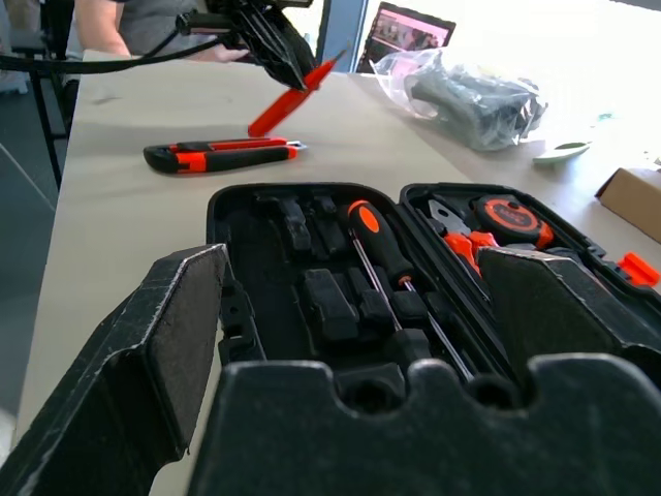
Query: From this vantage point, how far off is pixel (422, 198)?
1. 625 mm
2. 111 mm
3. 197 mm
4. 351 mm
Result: 4
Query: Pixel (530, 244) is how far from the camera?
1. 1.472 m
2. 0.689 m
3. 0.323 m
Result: 3
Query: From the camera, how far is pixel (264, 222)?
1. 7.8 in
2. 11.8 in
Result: 2
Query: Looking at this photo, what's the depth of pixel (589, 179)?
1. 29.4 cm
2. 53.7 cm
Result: 2
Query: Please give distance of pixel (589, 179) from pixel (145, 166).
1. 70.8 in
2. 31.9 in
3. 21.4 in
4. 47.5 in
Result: 3
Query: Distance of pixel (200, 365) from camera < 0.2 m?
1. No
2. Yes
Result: 2
